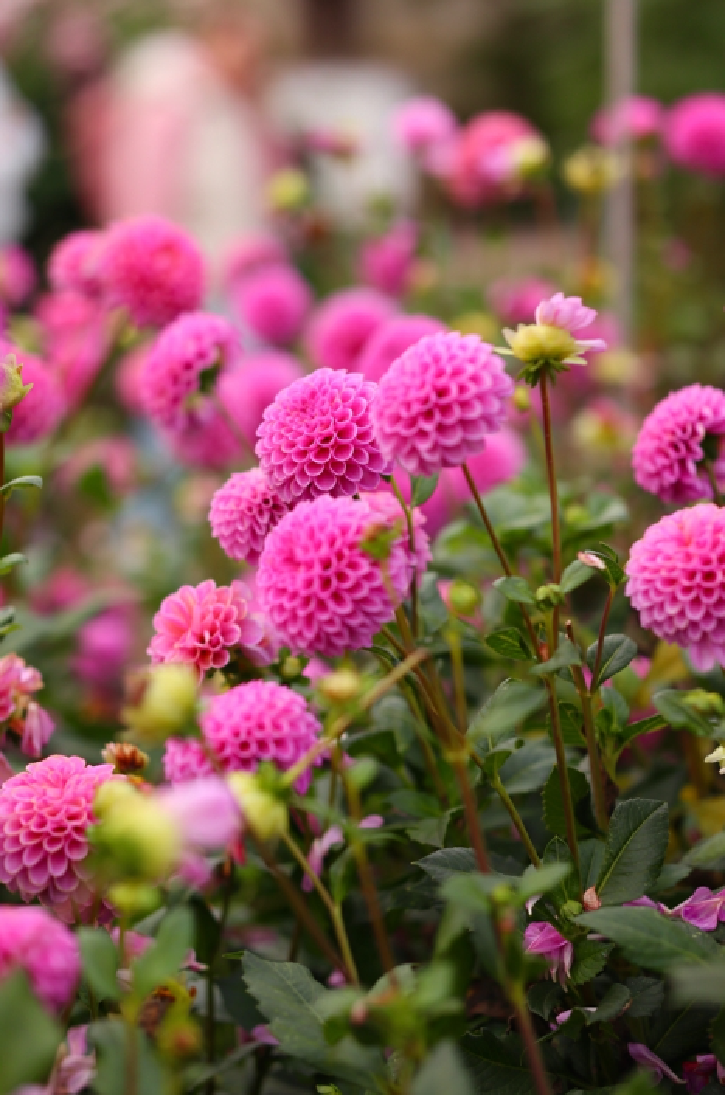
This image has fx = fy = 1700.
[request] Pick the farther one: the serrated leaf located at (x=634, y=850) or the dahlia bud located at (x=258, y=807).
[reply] The farther one is the serrated leaf.
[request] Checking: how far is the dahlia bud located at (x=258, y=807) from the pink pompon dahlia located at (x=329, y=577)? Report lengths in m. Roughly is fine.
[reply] The distance is about 0.10 metres.
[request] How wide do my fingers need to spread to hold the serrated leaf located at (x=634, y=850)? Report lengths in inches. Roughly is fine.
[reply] I'd put it at 1 inch.
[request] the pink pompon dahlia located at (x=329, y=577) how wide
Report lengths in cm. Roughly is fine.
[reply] I'd say 6 centimetres.
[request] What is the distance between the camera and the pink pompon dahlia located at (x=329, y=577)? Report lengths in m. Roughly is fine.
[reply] That's 0.65 metres.
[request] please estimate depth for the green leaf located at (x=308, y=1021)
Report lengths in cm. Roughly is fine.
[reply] Around 66 centimetres.
